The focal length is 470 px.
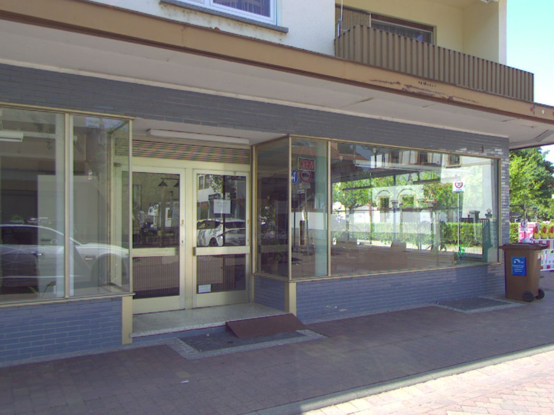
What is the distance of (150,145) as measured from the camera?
22.5 ft

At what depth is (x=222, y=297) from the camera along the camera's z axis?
7.62m

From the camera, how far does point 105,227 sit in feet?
20.7

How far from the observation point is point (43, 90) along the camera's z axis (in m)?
5.08

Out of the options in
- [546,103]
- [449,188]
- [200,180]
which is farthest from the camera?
[449,188]

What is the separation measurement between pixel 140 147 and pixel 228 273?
337cm

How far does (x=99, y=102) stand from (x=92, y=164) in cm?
235

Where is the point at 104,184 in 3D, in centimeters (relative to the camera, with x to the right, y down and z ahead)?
(-244, -31, 648)

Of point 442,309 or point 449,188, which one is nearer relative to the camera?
point 442,309

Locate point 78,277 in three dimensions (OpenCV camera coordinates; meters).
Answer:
(-3.03, 1.03, 6.97)

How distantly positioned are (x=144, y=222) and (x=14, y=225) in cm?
487

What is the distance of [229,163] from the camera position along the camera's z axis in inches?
301

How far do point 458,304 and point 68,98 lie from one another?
679 cm

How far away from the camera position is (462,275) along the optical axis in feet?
30.0

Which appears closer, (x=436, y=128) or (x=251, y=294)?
(x=251, y=294)

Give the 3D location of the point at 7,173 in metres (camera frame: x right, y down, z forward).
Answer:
(-7.00, -0.84, 11.84)

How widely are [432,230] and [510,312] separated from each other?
2755mm

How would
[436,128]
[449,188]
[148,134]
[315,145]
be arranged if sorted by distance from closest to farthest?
[148,134], [315,145], [436,128], [449,188]

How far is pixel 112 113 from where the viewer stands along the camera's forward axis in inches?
215

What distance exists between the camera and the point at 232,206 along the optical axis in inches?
410

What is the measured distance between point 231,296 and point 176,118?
314cm

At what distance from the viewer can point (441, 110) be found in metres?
7.82
